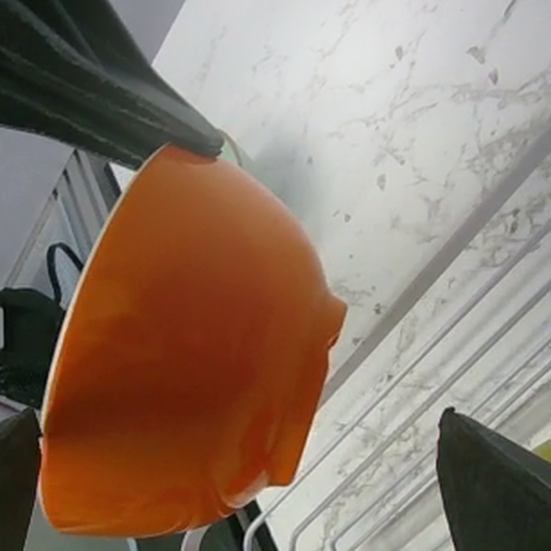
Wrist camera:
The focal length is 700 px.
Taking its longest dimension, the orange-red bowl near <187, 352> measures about 9.4 centimetres.
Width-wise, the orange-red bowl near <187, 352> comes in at 6.5 centimetres.
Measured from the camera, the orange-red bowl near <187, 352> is 15.5 centimetres away.
